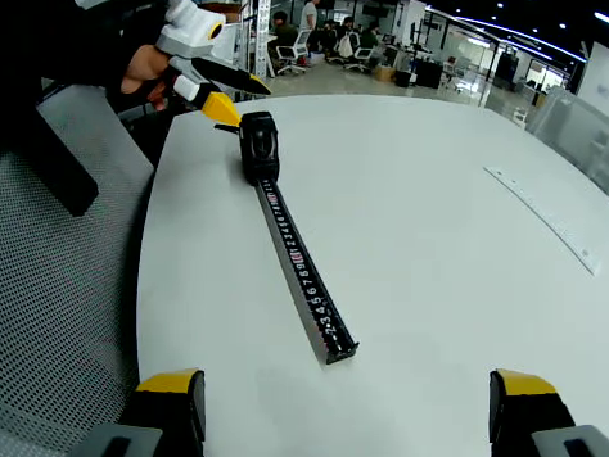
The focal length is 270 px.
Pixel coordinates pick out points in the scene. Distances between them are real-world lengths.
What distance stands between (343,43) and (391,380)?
5.13 metres

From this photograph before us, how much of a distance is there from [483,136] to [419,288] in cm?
59.8

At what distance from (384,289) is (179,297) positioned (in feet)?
0.64

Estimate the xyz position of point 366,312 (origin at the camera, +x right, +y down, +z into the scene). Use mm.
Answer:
(53, 73, 223)

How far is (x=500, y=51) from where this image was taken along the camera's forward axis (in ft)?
12.68

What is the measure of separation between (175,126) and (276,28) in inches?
159.88

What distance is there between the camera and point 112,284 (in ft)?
0.77

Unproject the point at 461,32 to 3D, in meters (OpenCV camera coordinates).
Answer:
(3.114, -4.300, 3.945)

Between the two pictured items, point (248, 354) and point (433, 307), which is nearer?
point (248, 354)

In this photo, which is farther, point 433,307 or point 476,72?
point 476,72

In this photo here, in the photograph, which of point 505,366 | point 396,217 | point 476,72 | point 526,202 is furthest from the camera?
point 476,72

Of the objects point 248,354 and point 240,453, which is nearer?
point 240,453

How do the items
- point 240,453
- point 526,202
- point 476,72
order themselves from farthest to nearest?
1. point 476,72
2. point 526,202
3. point 240,453

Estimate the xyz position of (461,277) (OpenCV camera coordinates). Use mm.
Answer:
(165, 51, 249)

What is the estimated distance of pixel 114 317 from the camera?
8.44 inches

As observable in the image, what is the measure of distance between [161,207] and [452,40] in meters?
6.35

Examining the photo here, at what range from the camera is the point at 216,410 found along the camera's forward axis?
159mm

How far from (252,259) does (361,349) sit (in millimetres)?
135

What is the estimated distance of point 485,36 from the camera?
12.468 ft

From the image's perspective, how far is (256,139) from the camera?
32.7 centimetres

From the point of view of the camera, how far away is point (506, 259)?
0.880ft

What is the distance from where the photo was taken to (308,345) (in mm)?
200

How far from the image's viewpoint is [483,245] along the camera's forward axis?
0.28 m
